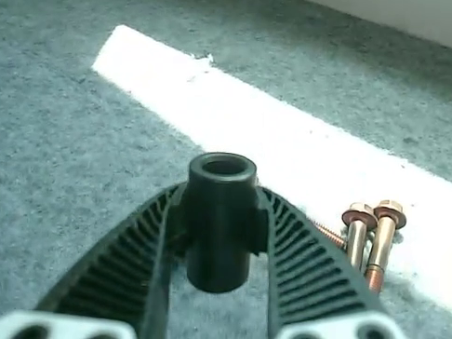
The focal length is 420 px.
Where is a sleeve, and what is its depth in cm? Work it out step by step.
Location: (220, 220)
Edge pixels: (222, 153), (222, 292)
Span in the image = 292 - 153 = 139 px
True span ≈ 3.9 cm
Distance from the camera = focal length * true span / span in the image = 420 * 3.9 / 139 = 11.8 cm
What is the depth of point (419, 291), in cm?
22.4
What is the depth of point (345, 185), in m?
0.281
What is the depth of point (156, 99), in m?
0.349
